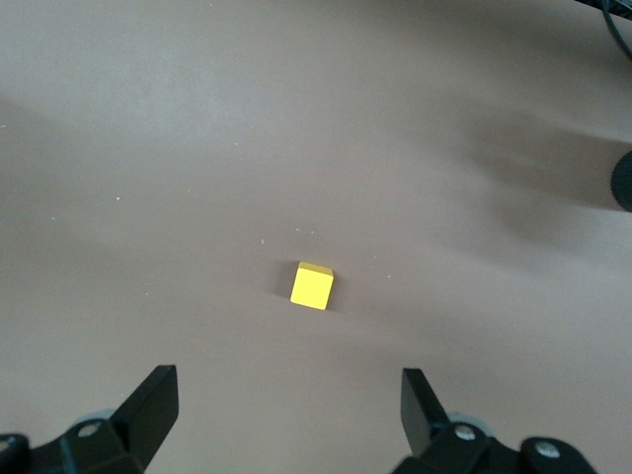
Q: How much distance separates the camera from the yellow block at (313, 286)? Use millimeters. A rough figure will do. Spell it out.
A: Five hundred twenty-seven millimetres
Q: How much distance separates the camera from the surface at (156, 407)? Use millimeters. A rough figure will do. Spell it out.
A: One hundred thirty millimetres
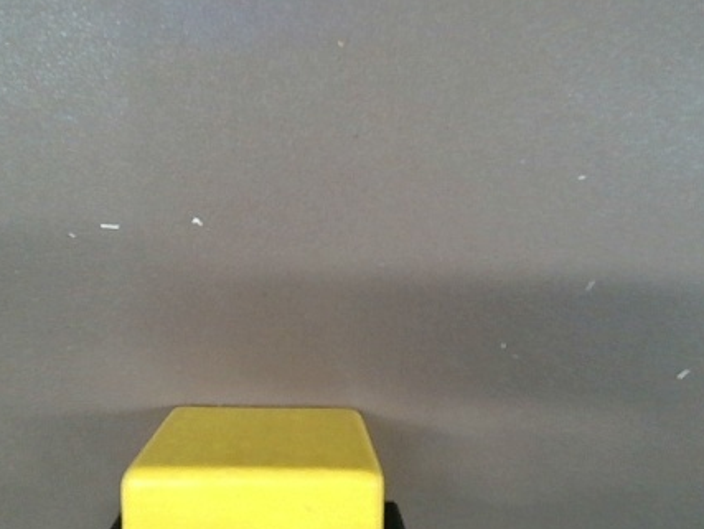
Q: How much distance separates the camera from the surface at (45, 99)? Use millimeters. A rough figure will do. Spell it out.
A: One hundred forty-seven millimetres
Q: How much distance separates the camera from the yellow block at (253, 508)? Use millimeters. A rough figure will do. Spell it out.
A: One hundred sixteen millimetres
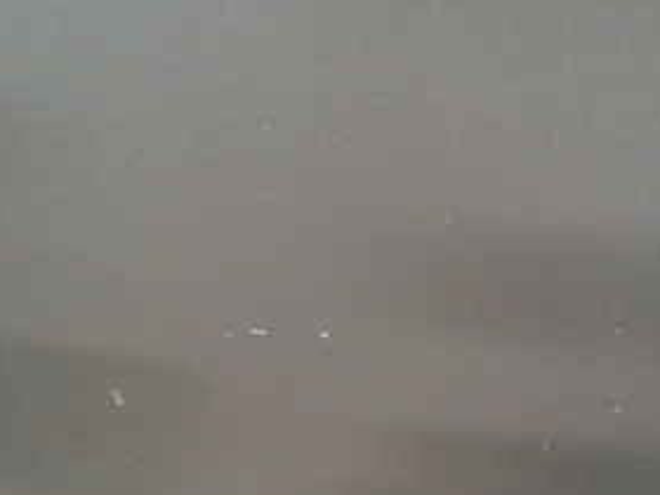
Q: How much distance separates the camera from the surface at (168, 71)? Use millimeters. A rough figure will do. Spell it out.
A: Two hundred eighty-three millimetres
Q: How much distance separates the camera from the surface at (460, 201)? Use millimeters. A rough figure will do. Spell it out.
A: Two hundred eighty-three millimetres
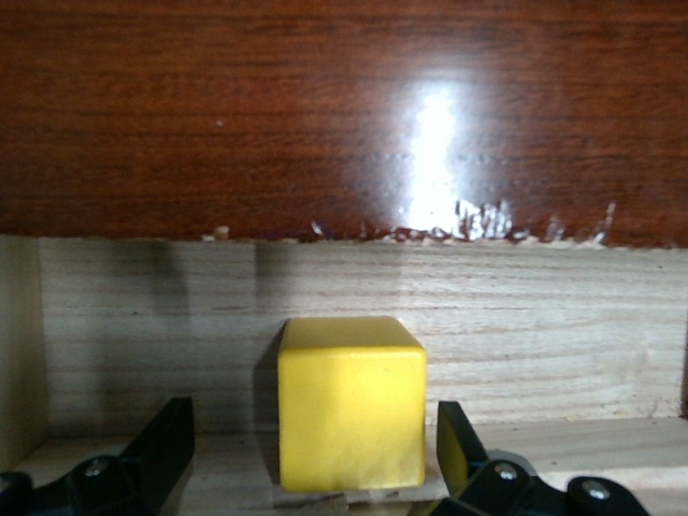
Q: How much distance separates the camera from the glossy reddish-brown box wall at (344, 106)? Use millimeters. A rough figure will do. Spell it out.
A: Ninety-two millimetres
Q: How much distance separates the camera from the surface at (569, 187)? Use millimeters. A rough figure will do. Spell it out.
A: Ninety-eight millimetres
